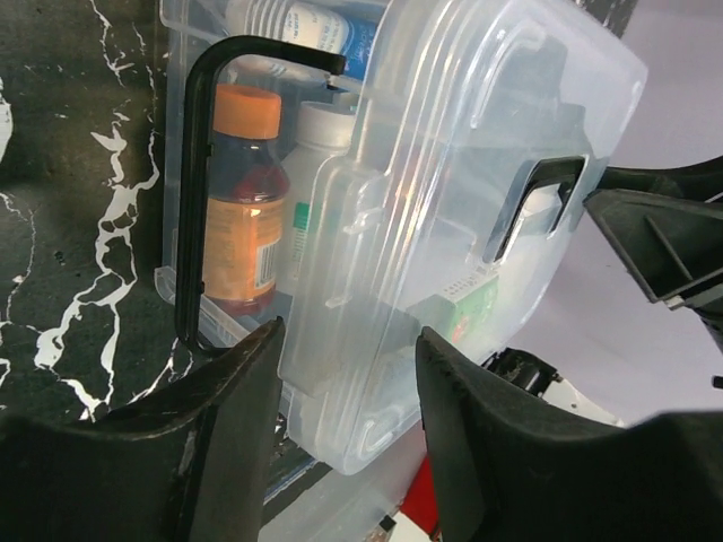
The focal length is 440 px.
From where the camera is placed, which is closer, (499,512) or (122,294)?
(499,512)

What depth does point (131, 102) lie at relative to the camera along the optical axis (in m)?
0.17

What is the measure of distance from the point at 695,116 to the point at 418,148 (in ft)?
2.46

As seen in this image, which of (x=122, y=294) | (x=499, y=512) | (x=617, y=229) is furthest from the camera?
(x=617, y=229)

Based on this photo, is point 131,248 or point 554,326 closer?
point 131,248

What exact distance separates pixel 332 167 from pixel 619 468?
0.08 m

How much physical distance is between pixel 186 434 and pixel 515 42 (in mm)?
105

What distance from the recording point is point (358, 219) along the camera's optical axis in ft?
0.34

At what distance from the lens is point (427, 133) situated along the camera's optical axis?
98mm

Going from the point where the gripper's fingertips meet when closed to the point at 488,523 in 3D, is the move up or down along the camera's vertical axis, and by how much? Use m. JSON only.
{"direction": "down", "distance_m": 0.021}

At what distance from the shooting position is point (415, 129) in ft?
0.32

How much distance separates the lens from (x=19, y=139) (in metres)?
0.15

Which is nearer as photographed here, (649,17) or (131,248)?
(131,248)

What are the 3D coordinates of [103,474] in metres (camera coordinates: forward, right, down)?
(0.047, -0.027, 0.022)

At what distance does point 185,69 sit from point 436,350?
142mm

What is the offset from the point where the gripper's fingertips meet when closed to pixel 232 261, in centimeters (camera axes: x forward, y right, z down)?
(4.1, -5.0, -2.4)

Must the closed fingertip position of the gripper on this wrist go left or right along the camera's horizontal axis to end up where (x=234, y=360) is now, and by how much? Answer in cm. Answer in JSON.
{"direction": "left", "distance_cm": 2.6}

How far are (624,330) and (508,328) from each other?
25.50 inches

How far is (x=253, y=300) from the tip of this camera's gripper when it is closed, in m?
0.07

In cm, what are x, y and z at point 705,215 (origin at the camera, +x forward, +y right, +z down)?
(24.9, 20.1, -3.4)

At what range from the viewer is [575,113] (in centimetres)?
16.3

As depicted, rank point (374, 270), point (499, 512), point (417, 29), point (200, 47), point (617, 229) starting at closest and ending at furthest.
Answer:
1. point (499, 512)
2. point (417, 29)
3. point (374, 270)
4. point (200, 47)
5. point (617, 229)

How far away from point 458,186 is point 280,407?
0.09 metres

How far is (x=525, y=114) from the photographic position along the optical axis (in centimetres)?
12.8

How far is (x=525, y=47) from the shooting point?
0.11 m

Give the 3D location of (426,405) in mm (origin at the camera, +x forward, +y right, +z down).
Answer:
(118, 19, 35)

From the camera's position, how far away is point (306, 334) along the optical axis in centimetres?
12.5
